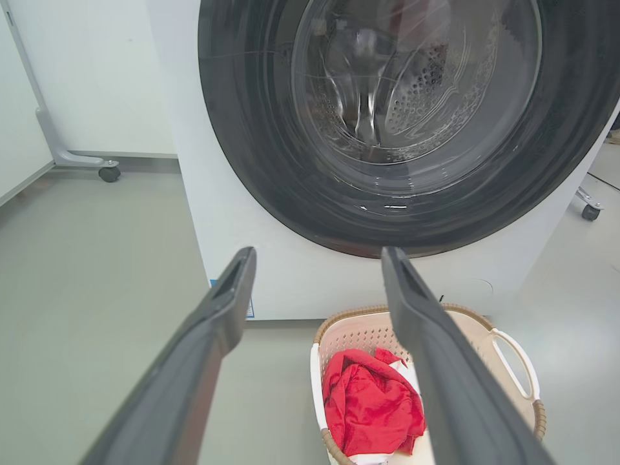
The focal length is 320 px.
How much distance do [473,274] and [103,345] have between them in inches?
26.46

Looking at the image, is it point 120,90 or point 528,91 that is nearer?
point 528,91

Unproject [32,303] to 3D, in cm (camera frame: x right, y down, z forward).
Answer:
(-53.7, 13.7, 59.9)

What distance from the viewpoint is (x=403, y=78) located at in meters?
0.413

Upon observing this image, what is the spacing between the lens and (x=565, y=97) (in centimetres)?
36.8

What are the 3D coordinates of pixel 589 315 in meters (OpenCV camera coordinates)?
(0.671, 0.198, 0.715)

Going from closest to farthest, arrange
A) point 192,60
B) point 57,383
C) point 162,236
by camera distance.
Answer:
point 192,60 → point 57,383 → point 162,236

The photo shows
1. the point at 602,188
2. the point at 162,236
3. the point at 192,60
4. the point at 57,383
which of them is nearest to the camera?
the point at 192,60

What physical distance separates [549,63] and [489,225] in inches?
8.34

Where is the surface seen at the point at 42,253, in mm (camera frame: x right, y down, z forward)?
(-602, 47, 706)

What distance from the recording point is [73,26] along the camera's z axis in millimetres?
845

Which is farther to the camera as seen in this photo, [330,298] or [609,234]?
[609,234]

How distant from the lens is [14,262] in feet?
2.219

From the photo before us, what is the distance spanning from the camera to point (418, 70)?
0.406 m

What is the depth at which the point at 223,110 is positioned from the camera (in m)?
0.370

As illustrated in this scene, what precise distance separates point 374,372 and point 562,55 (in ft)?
1.487

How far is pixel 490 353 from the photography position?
0.444 metres

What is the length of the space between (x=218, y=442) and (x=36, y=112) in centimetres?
108.9

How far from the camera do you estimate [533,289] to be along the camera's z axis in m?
0.768

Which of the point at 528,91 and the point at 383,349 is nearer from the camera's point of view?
the point at 528,91

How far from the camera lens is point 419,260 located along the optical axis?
541 millimetres

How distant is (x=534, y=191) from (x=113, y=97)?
1.104m

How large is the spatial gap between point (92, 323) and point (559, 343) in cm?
94.1
